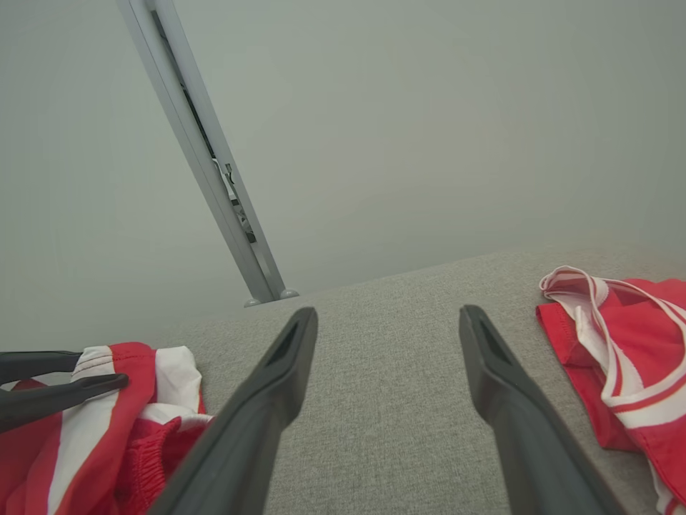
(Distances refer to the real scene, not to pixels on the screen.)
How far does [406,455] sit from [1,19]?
0.81 metres

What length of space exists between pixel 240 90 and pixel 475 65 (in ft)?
1.25

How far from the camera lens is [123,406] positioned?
0.783 ft

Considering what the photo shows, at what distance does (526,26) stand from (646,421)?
587 millimetres

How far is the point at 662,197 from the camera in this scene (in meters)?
0.60

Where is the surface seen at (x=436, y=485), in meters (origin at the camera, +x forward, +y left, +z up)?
(0.179, -0.048, -0.119)

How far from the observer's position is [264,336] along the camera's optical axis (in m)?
0.36

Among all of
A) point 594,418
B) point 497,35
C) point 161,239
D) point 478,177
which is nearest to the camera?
point 594,418

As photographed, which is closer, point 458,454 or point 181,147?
point 458,454

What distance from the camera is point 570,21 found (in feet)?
1.64

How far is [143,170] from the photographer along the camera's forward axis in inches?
25.47

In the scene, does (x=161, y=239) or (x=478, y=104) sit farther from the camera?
(x=161, y=239)

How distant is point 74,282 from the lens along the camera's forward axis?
29.45 inches

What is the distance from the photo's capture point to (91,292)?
75.5 cm

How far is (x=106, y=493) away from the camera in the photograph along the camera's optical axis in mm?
183

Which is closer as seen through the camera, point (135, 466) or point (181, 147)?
point (135, 466)

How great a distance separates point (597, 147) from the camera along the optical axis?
0.58 meters

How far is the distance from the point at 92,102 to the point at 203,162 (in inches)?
7.46

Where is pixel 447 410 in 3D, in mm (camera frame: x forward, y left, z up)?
(216, -66, -96)

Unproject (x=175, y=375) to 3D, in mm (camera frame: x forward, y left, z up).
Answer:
(295, 132, -94)

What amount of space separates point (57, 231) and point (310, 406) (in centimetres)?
69.7

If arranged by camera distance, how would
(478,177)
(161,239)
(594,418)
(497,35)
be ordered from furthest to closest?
(161,239), (478,177), (497,35), (594,418)

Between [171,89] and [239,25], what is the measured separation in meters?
0.15
